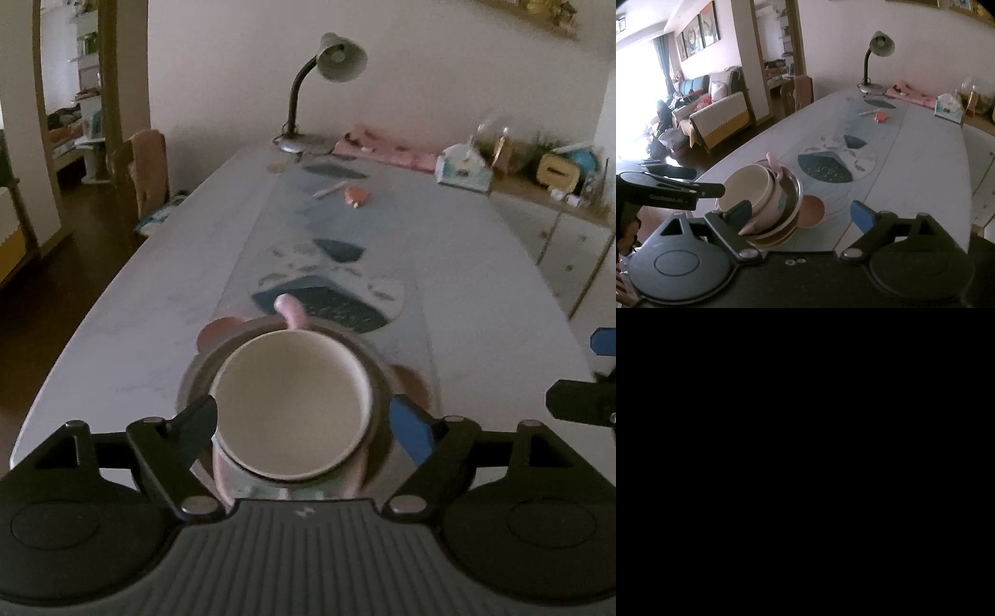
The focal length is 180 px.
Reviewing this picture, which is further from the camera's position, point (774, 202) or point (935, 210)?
point (935, 210)

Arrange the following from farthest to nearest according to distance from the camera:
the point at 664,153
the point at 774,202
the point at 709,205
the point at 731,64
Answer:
the point at 664,153
the point at 731,64
the point at 709,205
the point at 774,202

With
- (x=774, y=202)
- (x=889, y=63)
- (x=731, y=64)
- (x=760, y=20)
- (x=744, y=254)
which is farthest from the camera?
(x=760, y=20)

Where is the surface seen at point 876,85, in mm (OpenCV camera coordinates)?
(497, -505, 1025)

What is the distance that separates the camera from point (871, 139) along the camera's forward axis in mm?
595

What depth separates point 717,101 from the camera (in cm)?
180.3

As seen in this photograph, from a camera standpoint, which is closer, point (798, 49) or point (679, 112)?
point (679, 112)

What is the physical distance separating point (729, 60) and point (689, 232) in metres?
2.562

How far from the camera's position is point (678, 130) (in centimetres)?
206.6

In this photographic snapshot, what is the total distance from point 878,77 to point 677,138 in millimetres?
2510

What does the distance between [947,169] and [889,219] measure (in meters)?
0.540

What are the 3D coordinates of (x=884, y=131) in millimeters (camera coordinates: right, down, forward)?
(321, -116, 631)

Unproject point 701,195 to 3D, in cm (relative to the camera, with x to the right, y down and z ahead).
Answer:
(-11.2, 3.9, 17.0)

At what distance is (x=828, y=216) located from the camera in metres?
0.380

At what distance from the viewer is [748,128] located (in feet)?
7.747

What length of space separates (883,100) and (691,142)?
6.537ft

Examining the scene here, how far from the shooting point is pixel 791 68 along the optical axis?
313.3cm

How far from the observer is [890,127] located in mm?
644

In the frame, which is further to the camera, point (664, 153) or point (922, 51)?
point (664, 153)

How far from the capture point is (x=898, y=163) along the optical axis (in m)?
0.481

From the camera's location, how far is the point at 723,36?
5.842ft

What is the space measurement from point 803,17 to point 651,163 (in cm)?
156.1

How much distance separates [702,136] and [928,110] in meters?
2.061
